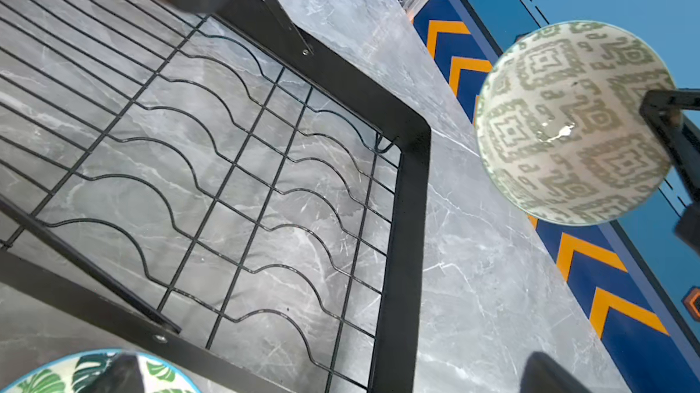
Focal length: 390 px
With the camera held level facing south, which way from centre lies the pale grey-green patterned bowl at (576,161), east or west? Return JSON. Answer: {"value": "west"}
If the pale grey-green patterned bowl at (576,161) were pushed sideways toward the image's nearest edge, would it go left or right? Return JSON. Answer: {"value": "right"}
